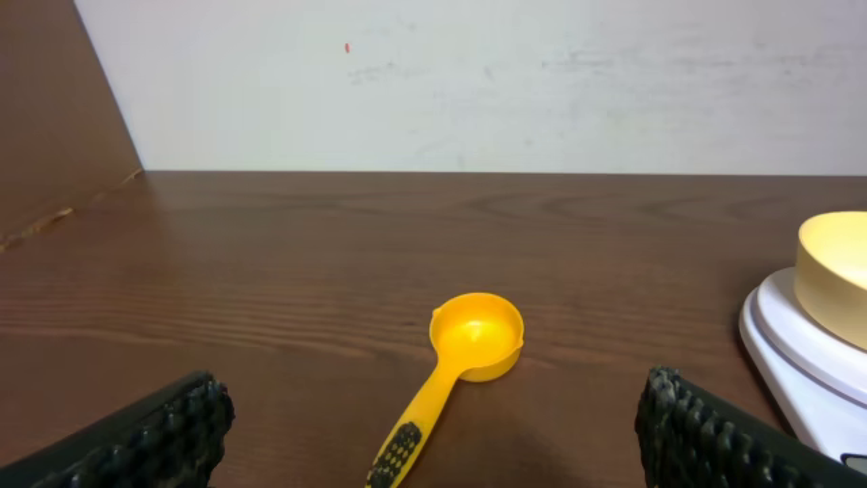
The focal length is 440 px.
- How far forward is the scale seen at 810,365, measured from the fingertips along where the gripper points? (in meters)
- Roughly 0.130 meters.
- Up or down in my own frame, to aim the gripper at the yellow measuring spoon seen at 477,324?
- It's down.
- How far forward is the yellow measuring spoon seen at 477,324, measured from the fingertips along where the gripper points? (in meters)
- Roughly 0.202 meters.
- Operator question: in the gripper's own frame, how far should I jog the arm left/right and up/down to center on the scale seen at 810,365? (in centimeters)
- Move the gripper 22.3 centimeters right and 10.6 centimeters down.
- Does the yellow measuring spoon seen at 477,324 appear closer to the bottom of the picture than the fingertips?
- No.
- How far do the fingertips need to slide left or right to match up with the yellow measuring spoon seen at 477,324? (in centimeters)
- From here, 3.1 centimeters right.
